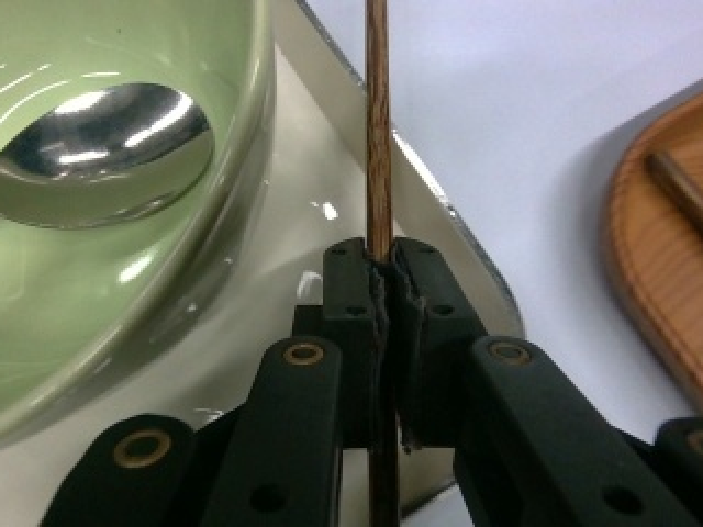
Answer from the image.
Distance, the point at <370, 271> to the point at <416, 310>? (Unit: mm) Best guess: 20 mm.
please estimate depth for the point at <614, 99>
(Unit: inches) Somewhere near 5.0 in.
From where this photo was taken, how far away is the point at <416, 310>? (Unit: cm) Its depth is about 7.9 cm.
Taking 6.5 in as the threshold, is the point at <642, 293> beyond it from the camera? no
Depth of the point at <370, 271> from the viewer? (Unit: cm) Close to 9.7 cm.
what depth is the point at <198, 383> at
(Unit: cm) The point at <198, 383> sits about 11.3 cm away.
